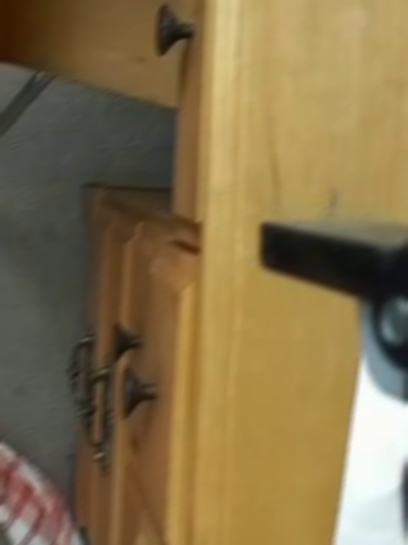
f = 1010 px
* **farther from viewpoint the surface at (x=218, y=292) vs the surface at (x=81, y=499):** The surface at (x=81, y=499)
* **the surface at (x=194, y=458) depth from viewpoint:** 53.5 cm
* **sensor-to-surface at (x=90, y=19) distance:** 81.5 cm
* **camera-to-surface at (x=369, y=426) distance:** 52.3 cm
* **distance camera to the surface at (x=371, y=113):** 51.7 cm
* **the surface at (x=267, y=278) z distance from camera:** 51.7 cm
